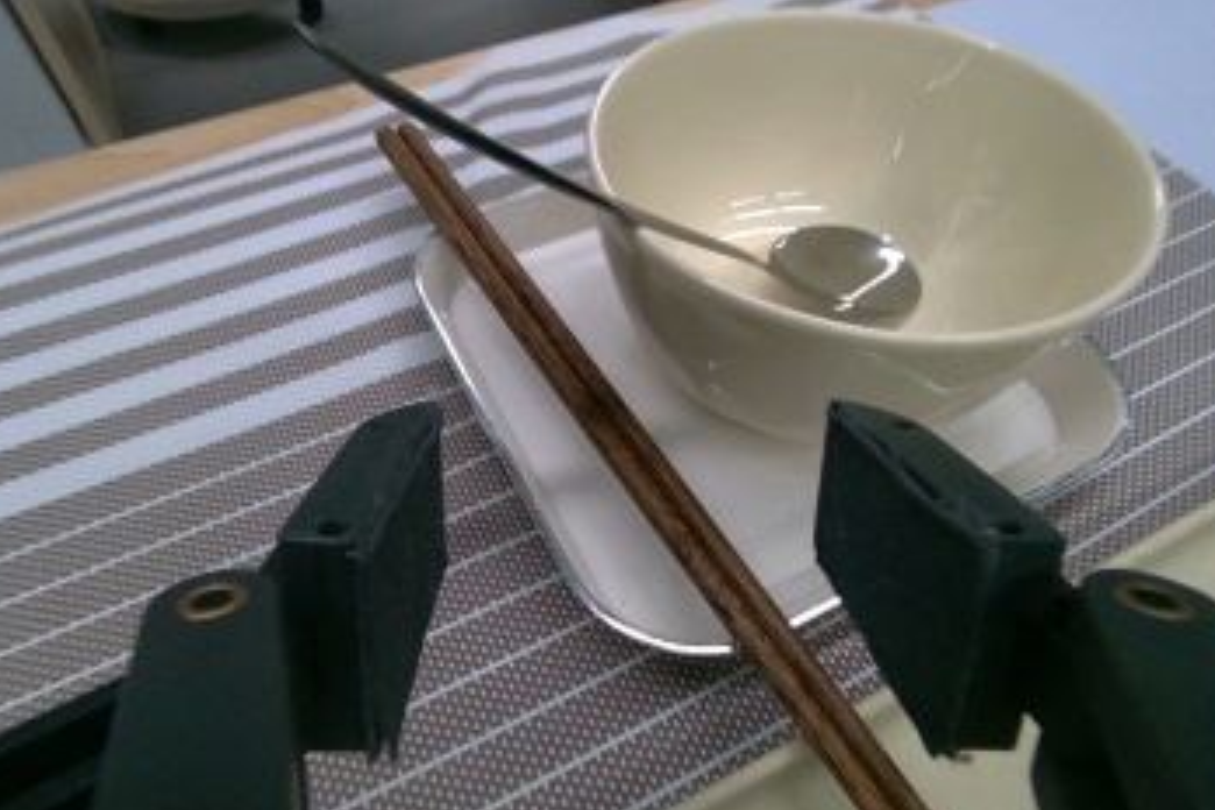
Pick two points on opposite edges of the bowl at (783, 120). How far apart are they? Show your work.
Physical size: about 11.6 cm
Opposite edges: (606, 253), (1158, 170)
Size in pixels = sqrt((1158 - 606)^2 + (253 - 170)^2) = 558 px
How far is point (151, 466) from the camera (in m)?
0.196
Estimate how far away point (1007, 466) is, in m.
0.189
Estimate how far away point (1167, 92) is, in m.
0.298
